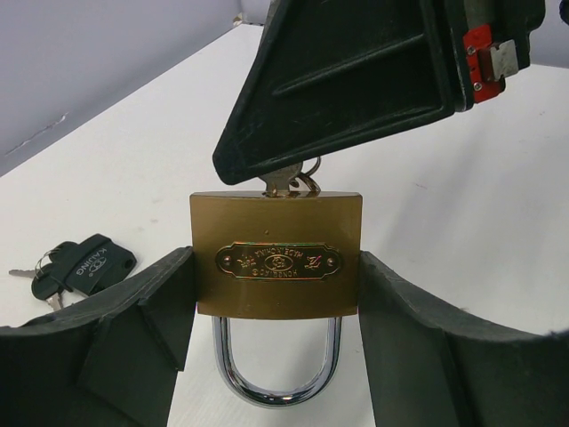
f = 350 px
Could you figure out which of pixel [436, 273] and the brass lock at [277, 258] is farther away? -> Pixel [436, 273] sits farther back.
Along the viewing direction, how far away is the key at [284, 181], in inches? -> Looks like 5.4 inches.
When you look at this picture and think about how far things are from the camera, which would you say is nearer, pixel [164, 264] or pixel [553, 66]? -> The nearer one is pixel [164, 264].
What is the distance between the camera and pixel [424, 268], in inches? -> I'd estimate 11.6 inches.
